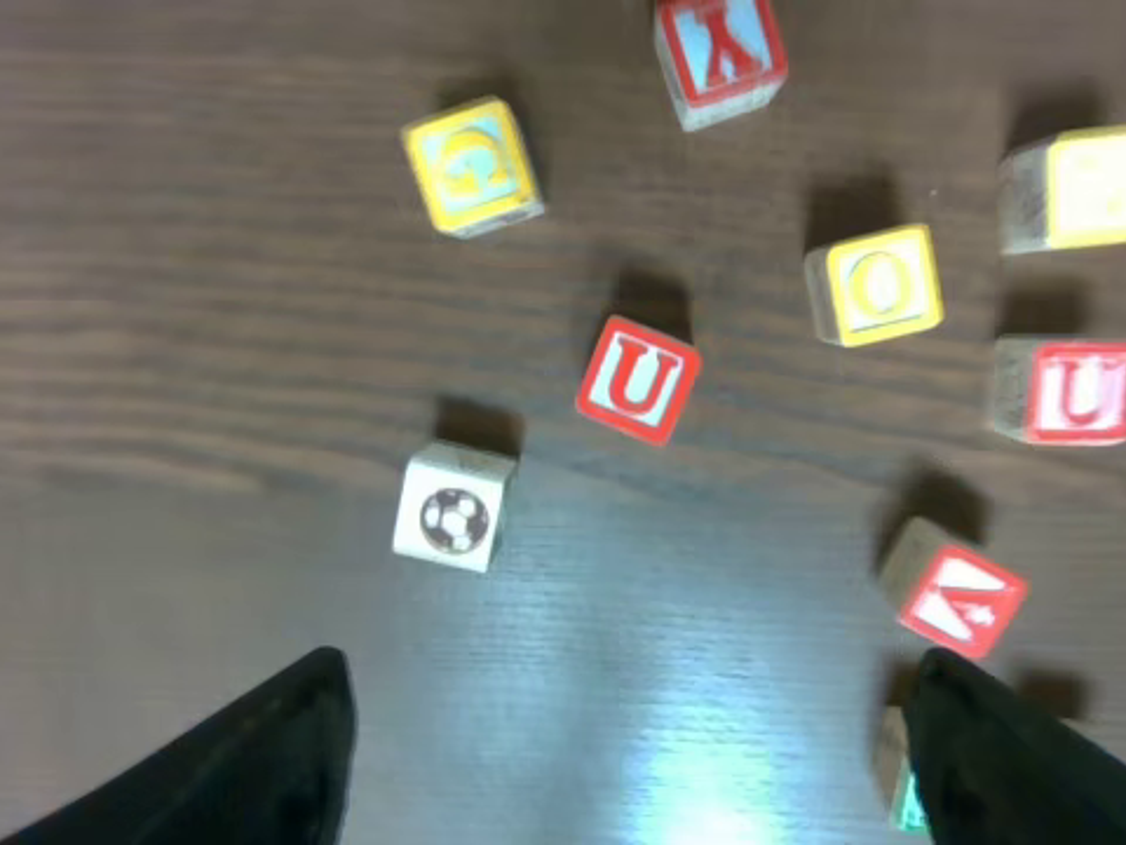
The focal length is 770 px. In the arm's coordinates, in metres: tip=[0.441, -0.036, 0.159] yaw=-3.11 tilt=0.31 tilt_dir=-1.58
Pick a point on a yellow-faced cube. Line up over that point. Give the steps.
Yellow-faced cube: at (871, 273)
Spot straight below the gripper: (616, 451)
Error right in the image ≈ 0.074 m
Error up in the image ≈ 0.059 m
Image right, in the arm's axes = (cos(yaw), sin(yaw)) = (cos(-3.11), sin(-3.11)) = (-1.000, -0.032)
Image up, in the arm's axes = (-sin(yaw), cos(yaw)) = (0.032, -1.000)
Move = error right × image right + error up × image up = 0.074 × (-1.000, -0.032) + 0.059 × (0.032, -1.000) = (-0.072, -0.061) m
Target = tip + move = (0.441, -0.036) + (-0.072, -0.061) = (0.369, -0.097) m
Length of the move = √((-0.072)² + (-0.061)²) = 0.094 m
Already lined up (within 0.02 m)? 0.094 ≥ 0.02, so no
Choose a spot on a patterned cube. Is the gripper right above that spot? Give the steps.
Patterned cube: at (1080, 184)
Spot straight below the gripper: (616, 451)
Error right in the image ≈ 0.132 m
Error up in the image ≈ 0.084 m
Image right, in the arm's axes = (cos(yaw), sin(yaw)) = (cos(-3.11), sin(-3.11)) = (-1.000, -0.032)
Image up, in the arm's axes = (-sin(yaw), cos(yaw)) = (0.032, -1.000)
Move = error right × image right + error up × image up = 0.132 × (-1.000, -0.032) + 0.084 × (0.032, -1.000) = (-0.129, -0.088) m
Target = tip + move = (0.441, -0.036) + (-0.129, -0.088) = (0.312, -0.124) m
Length of the move = √((-0.129)² + (-0.088)²) = 0.156 m
Lined up (within 0.02 m)? 0.156 ≥ 0.02, so no
